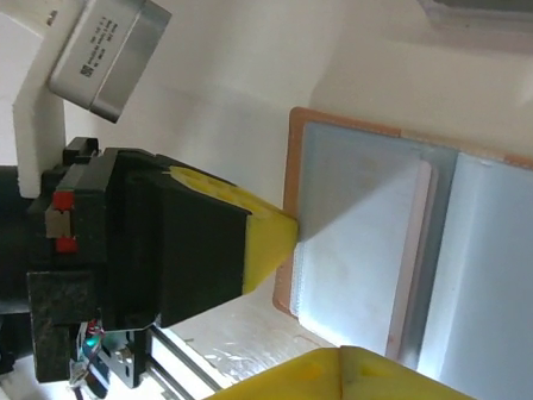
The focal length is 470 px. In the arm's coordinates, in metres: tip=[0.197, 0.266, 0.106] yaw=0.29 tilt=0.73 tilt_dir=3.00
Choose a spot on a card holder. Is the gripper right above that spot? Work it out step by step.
Card holder: at (531, 281)
Where the gripper would land: (498, 269)
Offset right in the picture ≈ 0.011 m
Offset up in the picture ≈ -0.002 m
Picture right, in the arm's axes = (cos(yaw), sin(yaw)) = (cos(0.29), sin(0.29)) = (0.958, 0.286)
Picture up, in the arm's axes = (-sin(yaw), cos(yaw)) = (-0.286, 0.958)
Move = offset right × picture right + offset up × picture up = 0.011 × (0.958, 0.286) + (-0.002) × (-0.286, 0.958) = (0.011, 0.001) m
New position = tip + move = (0.197, 0.266) + (0.011, 0.001) = (0.208, 0.267) m
Distance to move = √(0.011² + 0.001²) = 0.011 m
Lined up (within 0.02 m)? 0.011 < 0.02, so yes
